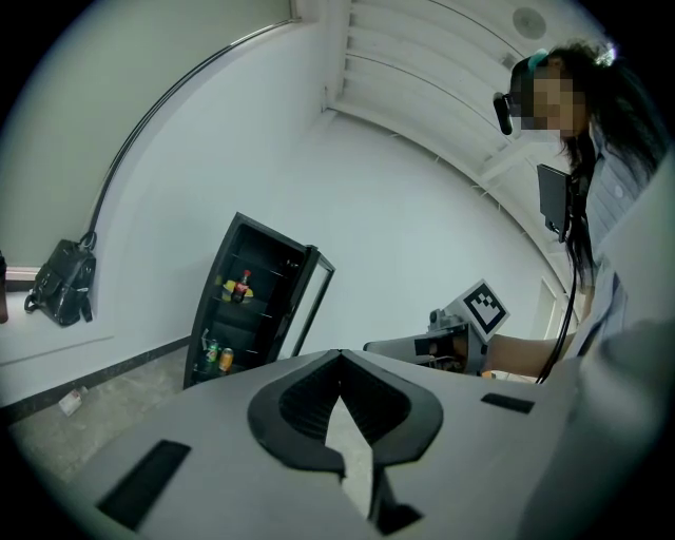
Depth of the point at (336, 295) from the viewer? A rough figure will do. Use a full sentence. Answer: The camera is separated from the point at (336, 295) by 1.37m.
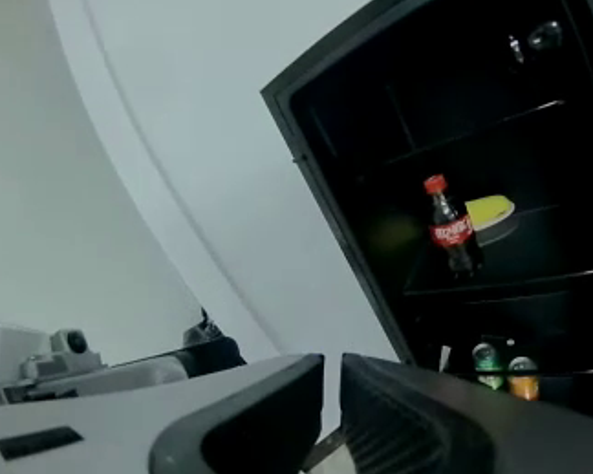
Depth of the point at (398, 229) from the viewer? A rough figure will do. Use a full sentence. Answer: The camera is separated from the point at (398, 229) by 0.47m.
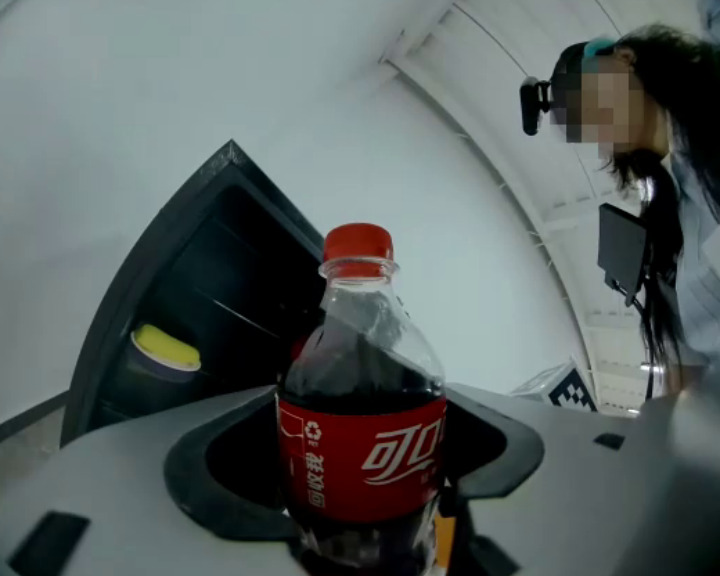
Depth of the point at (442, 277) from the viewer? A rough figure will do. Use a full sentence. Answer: The camera is separated from the point at (442, 277) by 1.33m.
